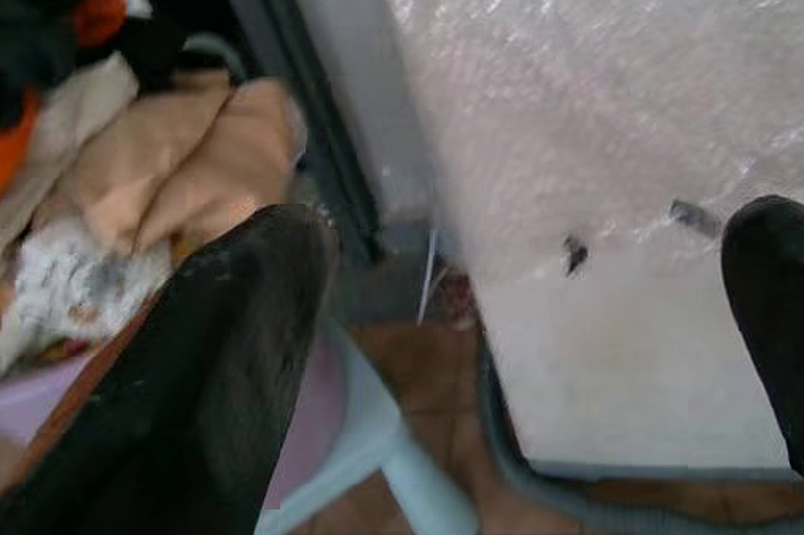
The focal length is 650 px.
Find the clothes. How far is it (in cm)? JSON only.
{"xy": [152, 174], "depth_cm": 44.5}
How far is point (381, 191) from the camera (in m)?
1.053
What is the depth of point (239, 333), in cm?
6.8
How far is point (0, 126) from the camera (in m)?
0.373
